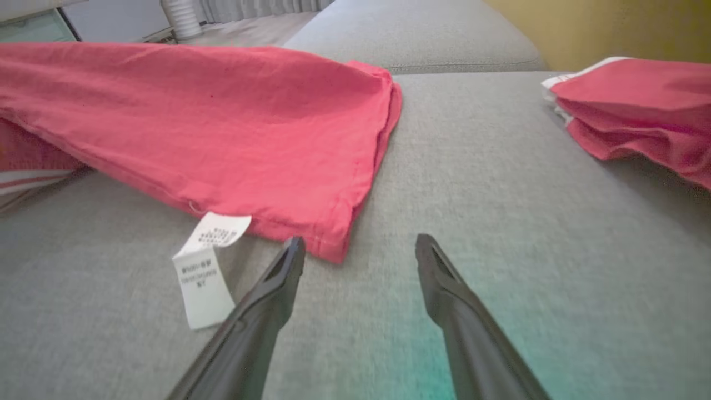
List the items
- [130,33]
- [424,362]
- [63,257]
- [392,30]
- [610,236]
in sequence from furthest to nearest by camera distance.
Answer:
[130,33] > [392,30] > [63,257] > [610,236] > [424,362]

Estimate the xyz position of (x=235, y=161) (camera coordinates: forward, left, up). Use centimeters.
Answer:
(18.1, 8.0, 4.0)

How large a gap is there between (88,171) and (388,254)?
25.0cm

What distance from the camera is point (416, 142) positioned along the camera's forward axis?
0.20m

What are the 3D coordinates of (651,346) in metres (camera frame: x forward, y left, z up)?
(0.100, -0.116, -0.049)

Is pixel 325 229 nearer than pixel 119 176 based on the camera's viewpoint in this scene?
Yes

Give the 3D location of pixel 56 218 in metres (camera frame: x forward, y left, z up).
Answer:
(0.180, 0.206, 0.003)

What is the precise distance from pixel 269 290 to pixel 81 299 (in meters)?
0.13

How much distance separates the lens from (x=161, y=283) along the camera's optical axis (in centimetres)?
13.7

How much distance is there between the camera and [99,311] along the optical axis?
5.17 inches

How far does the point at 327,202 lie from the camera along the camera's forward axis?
0.15 m

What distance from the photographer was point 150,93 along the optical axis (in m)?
0.19

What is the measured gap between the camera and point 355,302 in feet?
0.40

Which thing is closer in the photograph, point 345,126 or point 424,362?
point 424,362

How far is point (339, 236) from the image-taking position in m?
0.13

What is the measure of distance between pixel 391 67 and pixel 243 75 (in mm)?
341

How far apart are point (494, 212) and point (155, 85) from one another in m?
0.24

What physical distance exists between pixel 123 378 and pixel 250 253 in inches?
2.90

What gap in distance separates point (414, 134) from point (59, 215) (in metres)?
0.26

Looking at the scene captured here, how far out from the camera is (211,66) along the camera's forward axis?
0.648ft

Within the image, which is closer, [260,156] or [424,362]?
[424,362]

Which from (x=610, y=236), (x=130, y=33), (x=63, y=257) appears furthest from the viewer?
(x=130, y=33)

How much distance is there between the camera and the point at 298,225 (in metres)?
0.14
